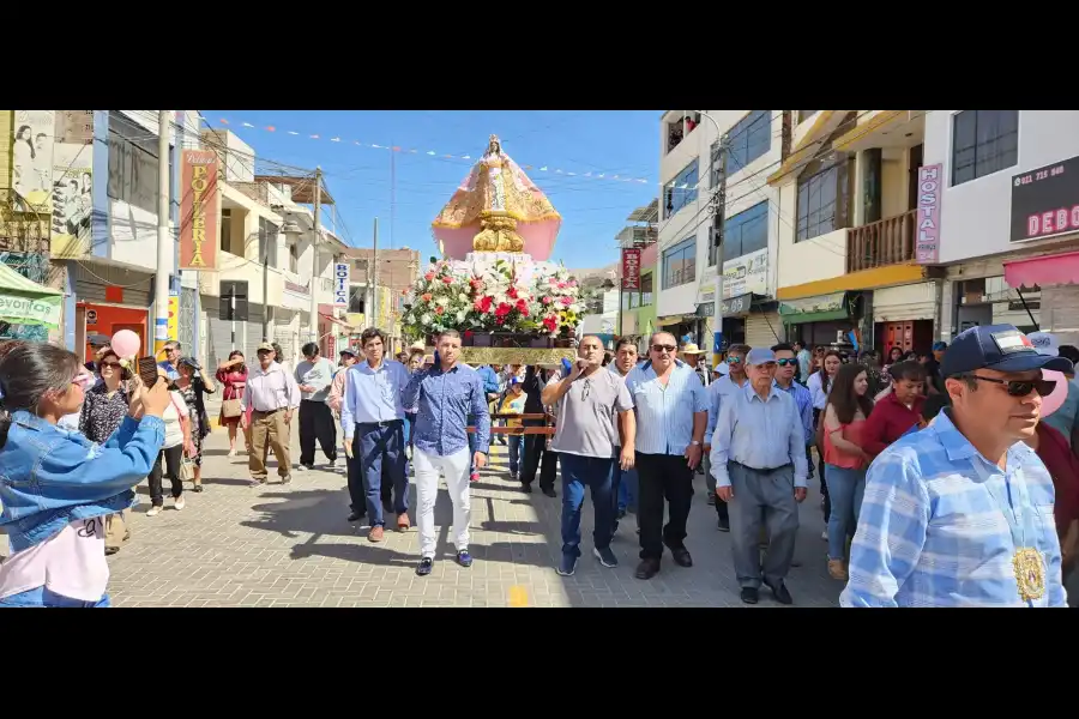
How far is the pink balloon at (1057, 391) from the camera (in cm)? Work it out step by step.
Edge pixels: (1049, 369), (1046, 417)
Physical size ≈ 26.2 cm
Size in the image = √((1049 − 1046)² + (417 − 369)²) = 48 px
Focal length ≈ 640 px
Distance = focal length × physical size / size in the image = 640 × 26.2 / 48 = 349.3 cm
